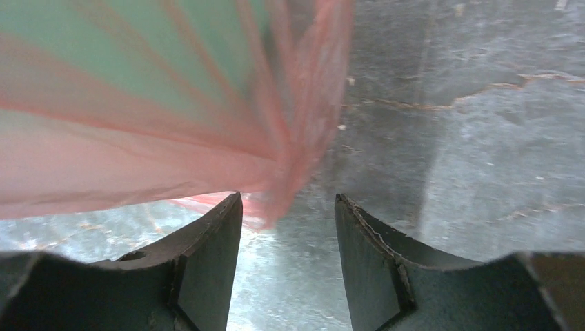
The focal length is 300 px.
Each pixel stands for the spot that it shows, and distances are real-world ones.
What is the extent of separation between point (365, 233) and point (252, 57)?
0.119 metres

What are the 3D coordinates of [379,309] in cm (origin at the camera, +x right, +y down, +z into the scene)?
(2.2, 3.5, 7.3)

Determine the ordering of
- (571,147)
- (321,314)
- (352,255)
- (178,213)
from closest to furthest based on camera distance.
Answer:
(352,255), (571,147), (321,314), (178,213)

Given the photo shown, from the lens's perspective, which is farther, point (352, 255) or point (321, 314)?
point (321, 314)

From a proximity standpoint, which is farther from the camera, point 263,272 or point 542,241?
point 263,272

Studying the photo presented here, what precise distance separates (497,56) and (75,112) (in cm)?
23.6

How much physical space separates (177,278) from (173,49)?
0.497ft

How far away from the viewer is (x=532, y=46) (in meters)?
0.132

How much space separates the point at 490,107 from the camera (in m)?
0.137

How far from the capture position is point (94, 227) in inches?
8.00

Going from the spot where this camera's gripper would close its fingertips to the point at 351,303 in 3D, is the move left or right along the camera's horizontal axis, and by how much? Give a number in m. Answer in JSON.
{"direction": "right", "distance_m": 0.023}

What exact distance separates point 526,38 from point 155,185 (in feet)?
0.691

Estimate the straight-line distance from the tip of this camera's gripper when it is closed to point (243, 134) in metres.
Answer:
0.050

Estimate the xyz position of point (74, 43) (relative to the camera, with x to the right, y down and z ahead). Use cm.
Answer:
(-13.0, -7.3, 17.7)

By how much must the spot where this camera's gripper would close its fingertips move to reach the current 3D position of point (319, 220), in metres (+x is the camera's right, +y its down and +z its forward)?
(0.017, 0.012, 0.012)

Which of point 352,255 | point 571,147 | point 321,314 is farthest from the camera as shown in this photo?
point 321,314

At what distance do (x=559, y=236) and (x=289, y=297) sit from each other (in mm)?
134

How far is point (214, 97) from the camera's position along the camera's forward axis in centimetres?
17.5

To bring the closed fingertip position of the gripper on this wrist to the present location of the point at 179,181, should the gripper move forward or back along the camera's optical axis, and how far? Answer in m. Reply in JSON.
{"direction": "forward", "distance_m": 0.035}

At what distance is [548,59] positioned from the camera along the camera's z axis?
0.428ft

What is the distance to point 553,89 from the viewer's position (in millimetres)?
131

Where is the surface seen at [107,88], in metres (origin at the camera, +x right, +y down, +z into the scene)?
(-0.114, -0.048, 0.183)

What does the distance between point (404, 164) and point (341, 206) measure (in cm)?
4.6

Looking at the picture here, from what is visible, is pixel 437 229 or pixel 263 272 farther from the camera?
pixel 263 272

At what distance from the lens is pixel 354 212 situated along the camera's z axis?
4.44 inches

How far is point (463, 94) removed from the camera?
0.459 feet

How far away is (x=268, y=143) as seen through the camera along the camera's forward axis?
0.560ft
